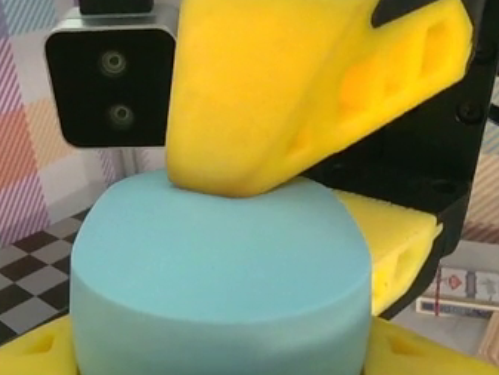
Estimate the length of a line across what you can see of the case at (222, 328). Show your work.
Actual size ~ 3.5 cm
Edges: (71, 318), (368, 339)
Size in pixels = sqrt((368 - 71)**2 + (339 - 318)**2) = 298 px
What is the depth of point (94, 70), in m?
0.176
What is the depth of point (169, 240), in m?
0.072
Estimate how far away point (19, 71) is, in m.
0.729
